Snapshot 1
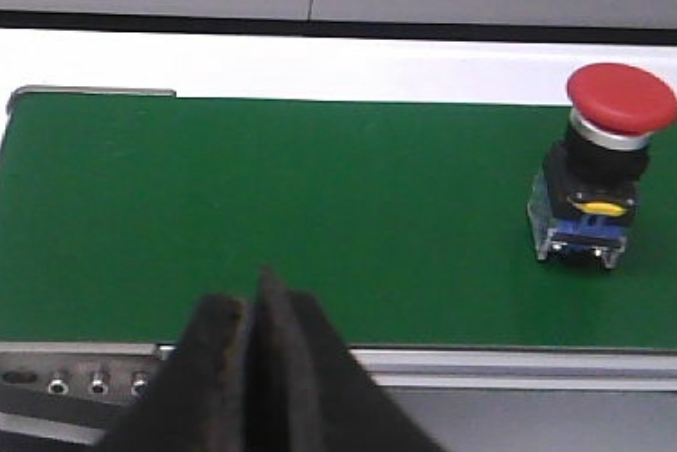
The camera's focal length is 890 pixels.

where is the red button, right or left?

right

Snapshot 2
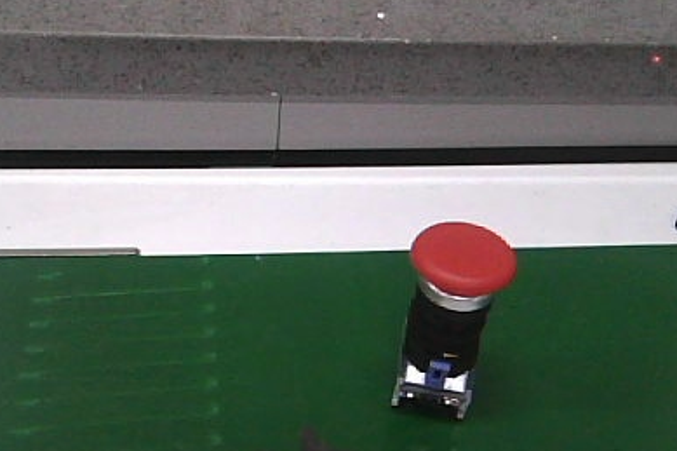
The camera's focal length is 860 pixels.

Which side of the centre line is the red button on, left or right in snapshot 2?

right

